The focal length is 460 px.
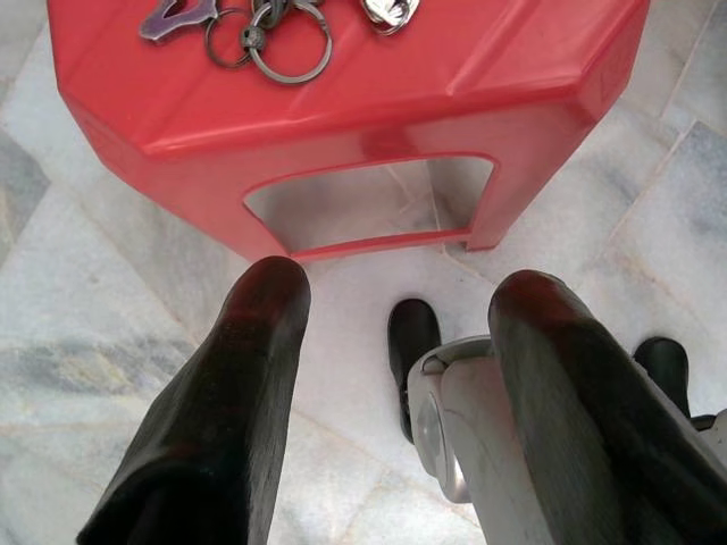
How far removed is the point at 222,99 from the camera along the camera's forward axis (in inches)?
7.97

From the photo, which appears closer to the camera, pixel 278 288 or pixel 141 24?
pixel 278 288

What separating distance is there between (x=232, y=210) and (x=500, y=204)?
21.9 cm

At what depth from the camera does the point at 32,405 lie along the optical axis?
66.6 cm

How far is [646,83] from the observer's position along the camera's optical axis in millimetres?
630

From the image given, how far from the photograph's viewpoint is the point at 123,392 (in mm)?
657

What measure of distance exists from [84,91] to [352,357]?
48.5 centimetres

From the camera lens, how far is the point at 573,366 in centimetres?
7.0

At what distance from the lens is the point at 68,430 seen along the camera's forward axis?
0.662m

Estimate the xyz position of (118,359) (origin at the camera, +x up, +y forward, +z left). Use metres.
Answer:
(-0.125, 0.657, 0.358)

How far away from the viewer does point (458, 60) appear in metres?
0.197

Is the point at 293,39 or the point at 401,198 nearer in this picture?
the point at 293,39

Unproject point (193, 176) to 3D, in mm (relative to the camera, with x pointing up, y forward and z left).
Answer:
(51, 244, 93)

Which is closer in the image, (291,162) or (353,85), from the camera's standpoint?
(353,85)

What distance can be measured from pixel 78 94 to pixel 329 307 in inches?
18.03

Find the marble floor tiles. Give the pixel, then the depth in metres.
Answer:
[103, 308], 0.659 metres

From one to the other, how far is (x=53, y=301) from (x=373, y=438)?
50.2cm

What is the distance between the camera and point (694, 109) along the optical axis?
2.051ft
